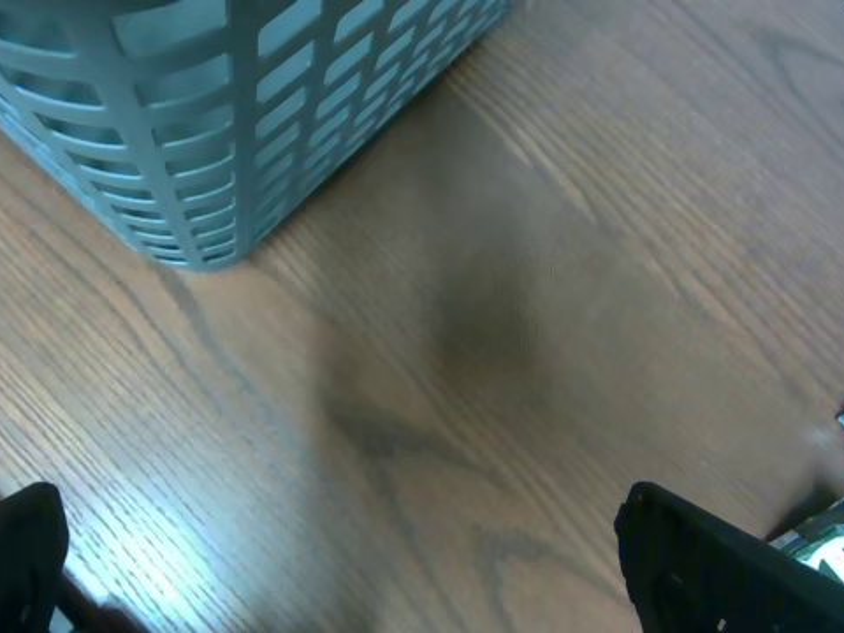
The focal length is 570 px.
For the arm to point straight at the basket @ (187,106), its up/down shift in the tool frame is 5.5cm up.
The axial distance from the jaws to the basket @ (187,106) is 9.6cm.
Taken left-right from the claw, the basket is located 4.1cm left.
